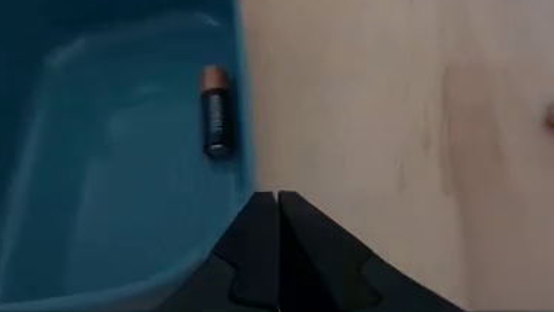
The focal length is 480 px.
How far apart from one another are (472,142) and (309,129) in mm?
70

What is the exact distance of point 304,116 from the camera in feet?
0.761

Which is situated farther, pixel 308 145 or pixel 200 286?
pixel 308 145

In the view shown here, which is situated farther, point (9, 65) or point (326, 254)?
point (9, 65)

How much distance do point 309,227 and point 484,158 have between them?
146 mm

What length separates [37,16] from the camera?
10.30 inches

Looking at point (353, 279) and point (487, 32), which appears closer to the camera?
point (353, 279)

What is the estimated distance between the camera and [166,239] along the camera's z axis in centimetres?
20.4

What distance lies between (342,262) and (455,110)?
0.168m

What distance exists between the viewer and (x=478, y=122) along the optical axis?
0.217 metres

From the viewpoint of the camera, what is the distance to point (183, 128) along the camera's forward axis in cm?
23.7

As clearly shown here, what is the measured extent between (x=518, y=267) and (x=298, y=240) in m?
0.132

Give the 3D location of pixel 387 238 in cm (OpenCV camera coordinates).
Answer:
(4.3, 3.2, 19.3)

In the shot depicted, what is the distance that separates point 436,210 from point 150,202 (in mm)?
122

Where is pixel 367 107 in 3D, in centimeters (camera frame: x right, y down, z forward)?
(4.2, -2.3, 23.0)

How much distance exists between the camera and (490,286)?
179 mm

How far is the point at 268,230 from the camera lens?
8.4cm

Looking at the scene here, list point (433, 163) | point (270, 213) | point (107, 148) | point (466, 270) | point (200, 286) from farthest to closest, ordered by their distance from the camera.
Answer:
point (107, 148), point (433, 163), point (466, 270), point (270, 213), point (200, 286)

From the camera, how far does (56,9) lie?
0.873 ft

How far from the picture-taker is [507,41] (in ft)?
0.786

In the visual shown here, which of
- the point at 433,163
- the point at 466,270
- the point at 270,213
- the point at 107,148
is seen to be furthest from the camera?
the point at 107,148

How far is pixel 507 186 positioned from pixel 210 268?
165 mm

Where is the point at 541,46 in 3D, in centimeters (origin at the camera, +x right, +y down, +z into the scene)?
(12.5, -5.2, 23.5)
